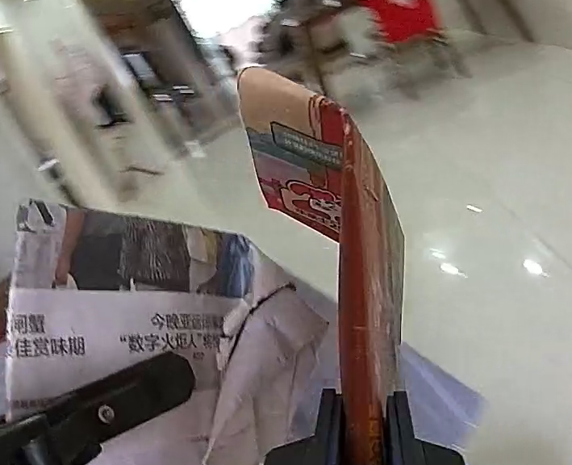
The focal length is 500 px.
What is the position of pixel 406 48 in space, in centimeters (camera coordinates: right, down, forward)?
(69.6, -114.1, 284.1)

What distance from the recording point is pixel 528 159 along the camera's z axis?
5.528 feet

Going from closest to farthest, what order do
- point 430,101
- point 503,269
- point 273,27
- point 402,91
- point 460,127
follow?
point 503,269 < point 460,127 < point 430,101 < point 402,91 < point 273,27

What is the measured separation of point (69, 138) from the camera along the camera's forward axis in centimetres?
404.7

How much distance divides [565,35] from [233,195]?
2196 mm

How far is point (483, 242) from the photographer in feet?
4.689

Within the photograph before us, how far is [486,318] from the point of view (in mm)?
1171

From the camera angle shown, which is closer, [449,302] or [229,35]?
[449,302]

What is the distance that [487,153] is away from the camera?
187.7cm

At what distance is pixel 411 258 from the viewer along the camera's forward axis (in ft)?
5.095

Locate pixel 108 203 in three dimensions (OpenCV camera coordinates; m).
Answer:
(-1.614, -0.290, 4.326)

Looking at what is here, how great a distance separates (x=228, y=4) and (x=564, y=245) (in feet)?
15.891

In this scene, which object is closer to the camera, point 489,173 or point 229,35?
point 489,173

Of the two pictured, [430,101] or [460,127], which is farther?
[430,101]

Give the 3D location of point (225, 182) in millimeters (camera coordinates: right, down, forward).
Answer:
(-405, -332, 3296)

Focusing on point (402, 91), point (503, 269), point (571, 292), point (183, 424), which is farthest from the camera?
point (402, 91)

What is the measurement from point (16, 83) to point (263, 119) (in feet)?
14.912

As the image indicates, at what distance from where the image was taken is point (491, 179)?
66.93 inches

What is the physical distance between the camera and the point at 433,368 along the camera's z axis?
0.572m

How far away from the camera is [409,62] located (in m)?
3.447

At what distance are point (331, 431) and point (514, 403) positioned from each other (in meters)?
1.005

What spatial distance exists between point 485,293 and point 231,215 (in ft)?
5.609

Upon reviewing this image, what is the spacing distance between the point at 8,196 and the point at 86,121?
1.421m
